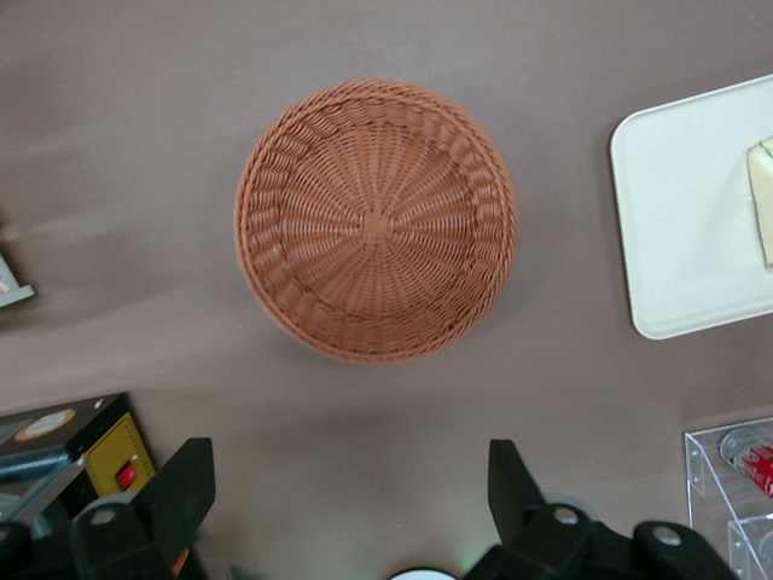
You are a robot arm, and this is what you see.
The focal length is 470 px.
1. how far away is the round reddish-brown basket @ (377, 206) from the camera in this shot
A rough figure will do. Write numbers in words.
fifty-two centimetres
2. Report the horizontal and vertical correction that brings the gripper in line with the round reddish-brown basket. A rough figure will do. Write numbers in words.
right zero centimetres, then up nine centimetres
